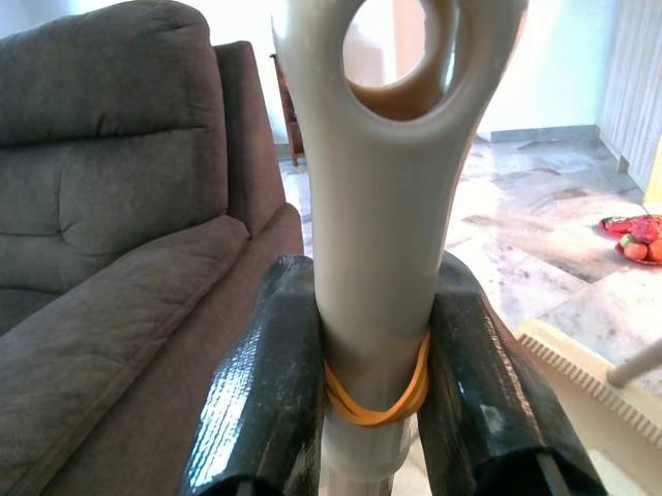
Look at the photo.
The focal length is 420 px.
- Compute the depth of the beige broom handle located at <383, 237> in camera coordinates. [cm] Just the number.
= 5.9
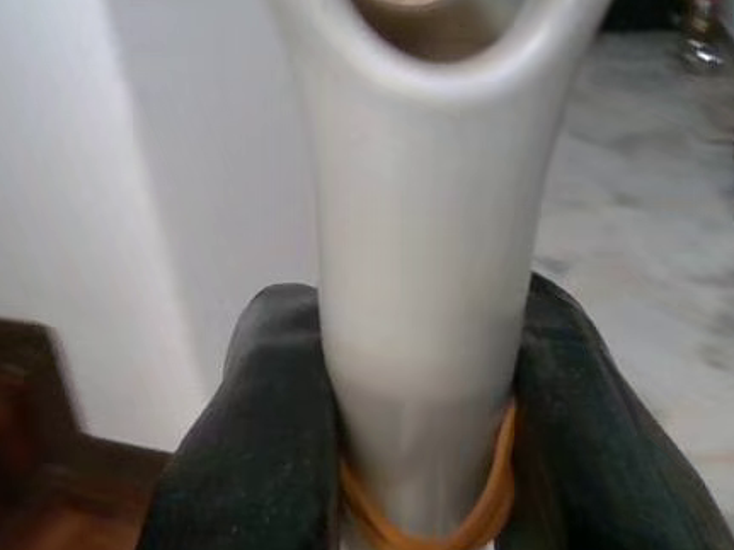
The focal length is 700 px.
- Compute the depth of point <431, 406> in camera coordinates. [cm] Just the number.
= 6.6
